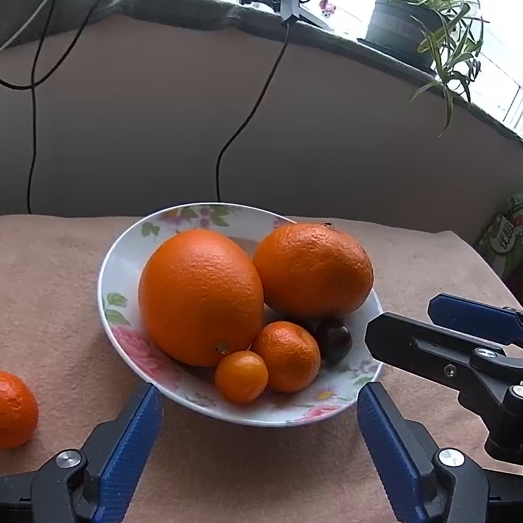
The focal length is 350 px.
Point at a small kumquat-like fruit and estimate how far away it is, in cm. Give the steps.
Location: (241, 376)
Edges: (222, 395), (261, 357)
Span in the image = sqrt((261 - 222)**2 + (395 - 357)**2) = 54 px
Actual span ~ 2.4 cm
Depth = focal length * actual span / span in the image = 350 * 2.4 / 54 = 15.6 cm
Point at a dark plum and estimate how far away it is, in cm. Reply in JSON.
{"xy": [333, 340], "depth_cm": 19.2}
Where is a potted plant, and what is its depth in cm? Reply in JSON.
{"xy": [405, 22], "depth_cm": 38.1}
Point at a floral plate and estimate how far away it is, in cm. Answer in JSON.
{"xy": [120, 281], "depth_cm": 19.1}
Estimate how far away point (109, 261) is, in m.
0.191
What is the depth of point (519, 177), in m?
0.626
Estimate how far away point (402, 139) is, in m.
0.475
